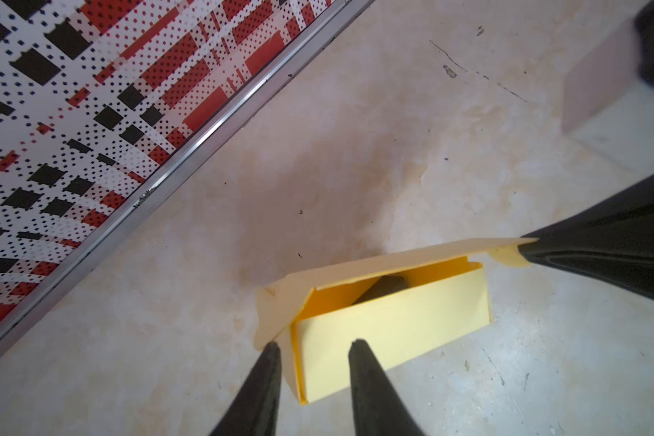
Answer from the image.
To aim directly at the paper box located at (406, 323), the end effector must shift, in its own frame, down.
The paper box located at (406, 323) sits 0.077 m from the gripper's fingertips.
